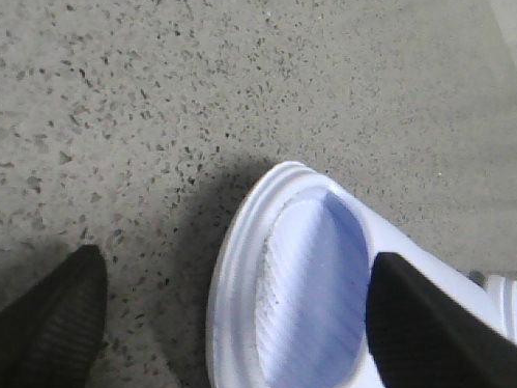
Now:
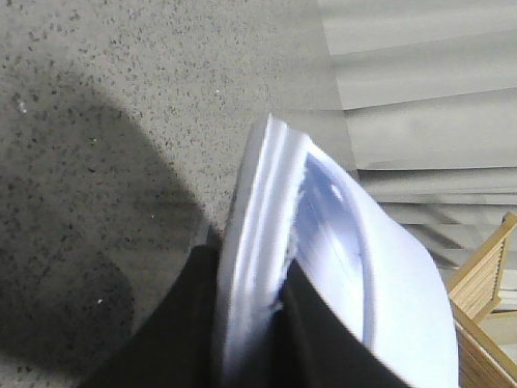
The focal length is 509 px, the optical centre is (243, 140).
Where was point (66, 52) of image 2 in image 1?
[335, 141]
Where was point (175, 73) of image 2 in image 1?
[406, 157]
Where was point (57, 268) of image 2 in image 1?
hidden
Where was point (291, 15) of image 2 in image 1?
[500, 102]
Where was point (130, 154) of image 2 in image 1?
hidden
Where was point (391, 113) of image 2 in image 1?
out of view
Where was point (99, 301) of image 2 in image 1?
hidden
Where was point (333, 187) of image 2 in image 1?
moved
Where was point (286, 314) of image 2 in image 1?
on the gripper
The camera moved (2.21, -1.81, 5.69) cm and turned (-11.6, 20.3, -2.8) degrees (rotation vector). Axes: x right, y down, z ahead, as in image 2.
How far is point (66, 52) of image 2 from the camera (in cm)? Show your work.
Same point in image 1: (335, 141)
Lens distortion: small
Corrected for the turn = (335, 141) rotated by (11.6, -20.3, 2.8) degrees = (155, 36)
Shift in x = 155 - 66 = 89 px
Pixels from centre = 155 - 243 = -88 px
Depth = (focal length * move right - pixels from centre * move ahead) / shift = (509 * 2.21 - (-88) * 5.69) / 89 = (1124.89 - (-500.72)) / 89 = 1625.61 / 89 = 18.3 cm
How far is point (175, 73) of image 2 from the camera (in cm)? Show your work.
Same point in image 1: (406, 157)
Lens distortion: small
Corrected for the turn = (406, 157) rotated by (11.6, -20.3, 2.8) degrees = (222, 57)
Shift in x = 222 - 175 = 47 px
Pixels from centre = 222 - 243 = -21 px
Depth = (focal length * move right - pixels from centre * move ahead) / shift = (509 * 2.21 - (-21) * 5.69) / 47 = (1124.89 - (-119.49)) / 47 = 1244.38 / 47 = 26.5 cm
